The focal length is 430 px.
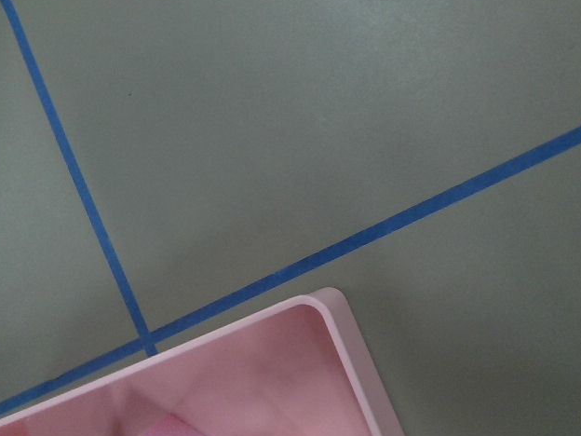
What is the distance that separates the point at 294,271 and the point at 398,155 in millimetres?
112

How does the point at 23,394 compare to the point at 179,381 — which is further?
the point at 23,394

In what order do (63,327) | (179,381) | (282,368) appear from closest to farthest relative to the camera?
1. (282,368)
2. (179,381)
3. (63,327)

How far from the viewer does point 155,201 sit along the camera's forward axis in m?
0.348

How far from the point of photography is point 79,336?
0.366 m

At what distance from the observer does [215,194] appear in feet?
1.097

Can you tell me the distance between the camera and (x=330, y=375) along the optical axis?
0.309 metres

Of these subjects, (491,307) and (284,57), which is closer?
(491,307)

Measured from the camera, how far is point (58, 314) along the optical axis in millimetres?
371

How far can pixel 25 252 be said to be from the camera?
1.246 feet

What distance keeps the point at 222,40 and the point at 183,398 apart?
28.1 cm

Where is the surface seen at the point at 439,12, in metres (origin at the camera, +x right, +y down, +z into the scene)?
(0.102, -0.141, 0.293)

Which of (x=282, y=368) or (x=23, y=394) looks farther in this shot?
(x=23, y=394)

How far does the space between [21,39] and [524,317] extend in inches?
18.26

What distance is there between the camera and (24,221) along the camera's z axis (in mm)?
380

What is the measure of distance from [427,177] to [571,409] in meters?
0.174

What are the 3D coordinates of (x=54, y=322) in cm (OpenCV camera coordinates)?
(-20.5, 9.1, 37.2)

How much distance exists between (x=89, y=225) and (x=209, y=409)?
180 millimetres

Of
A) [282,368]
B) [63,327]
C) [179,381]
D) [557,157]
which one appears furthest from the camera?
[63,327]

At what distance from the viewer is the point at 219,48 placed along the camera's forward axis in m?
0.333

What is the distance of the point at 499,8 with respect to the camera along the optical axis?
28.4 centimetres

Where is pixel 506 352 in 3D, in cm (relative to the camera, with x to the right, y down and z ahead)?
(14.2, 8.9, 28.3)

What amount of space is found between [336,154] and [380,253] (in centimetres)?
7.8
